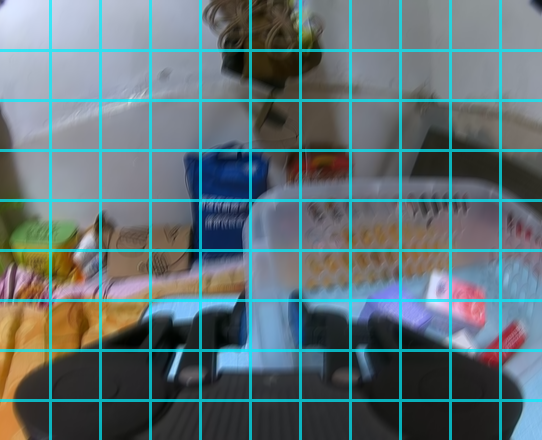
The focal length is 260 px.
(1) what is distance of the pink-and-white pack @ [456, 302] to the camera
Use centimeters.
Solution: The camera is 18.6 cm from the pink-and-white pack @ [456, 302].
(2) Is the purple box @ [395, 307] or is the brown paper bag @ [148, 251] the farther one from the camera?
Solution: The brown paper bag is the more distant one.
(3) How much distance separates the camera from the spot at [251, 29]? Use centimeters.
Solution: That's 49.9 cm.
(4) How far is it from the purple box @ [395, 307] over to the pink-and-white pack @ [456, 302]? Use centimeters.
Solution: About 7.7 cm, straight-line.
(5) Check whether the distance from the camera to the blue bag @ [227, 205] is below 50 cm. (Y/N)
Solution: N
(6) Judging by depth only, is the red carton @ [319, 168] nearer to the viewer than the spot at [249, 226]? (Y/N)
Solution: N
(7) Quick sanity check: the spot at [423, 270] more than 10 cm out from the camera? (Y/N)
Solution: Y
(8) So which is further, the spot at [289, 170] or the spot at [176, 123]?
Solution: The more distant is the spot at [289, 170].
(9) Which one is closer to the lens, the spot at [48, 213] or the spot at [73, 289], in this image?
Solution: The nearer one is the spot at [73, 289].
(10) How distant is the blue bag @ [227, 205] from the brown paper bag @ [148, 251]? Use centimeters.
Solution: Best guess: 31.1 cm.
